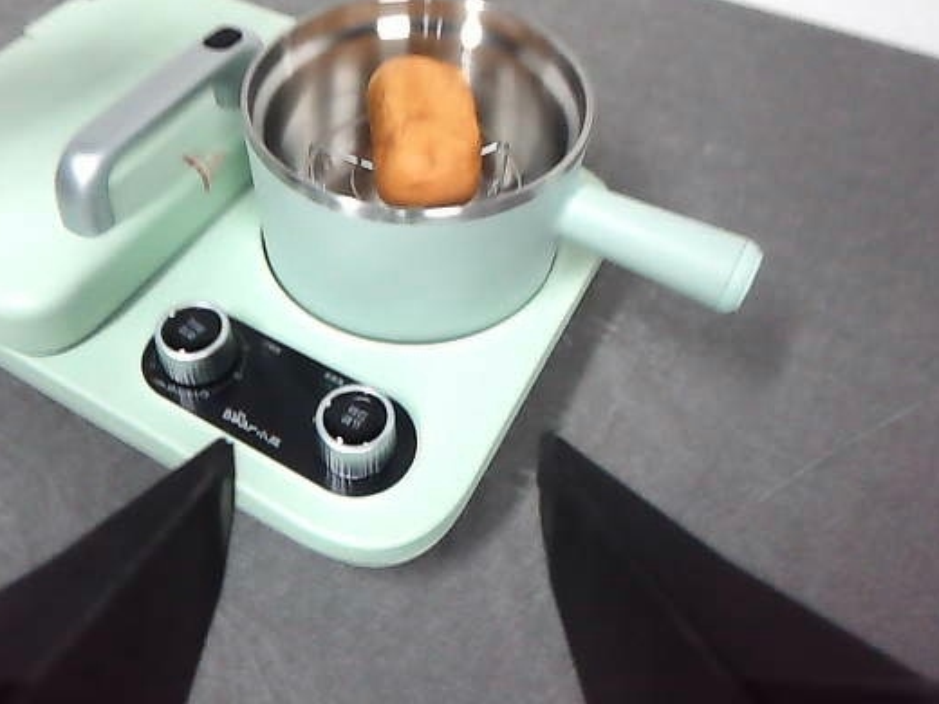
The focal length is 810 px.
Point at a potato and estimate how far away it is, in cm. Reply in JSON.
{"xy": [423, 130], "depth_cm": 35.6}
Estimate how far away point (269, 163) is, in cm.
33.9
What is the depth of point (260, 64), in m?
0.38
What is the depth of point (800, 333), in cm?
45.7
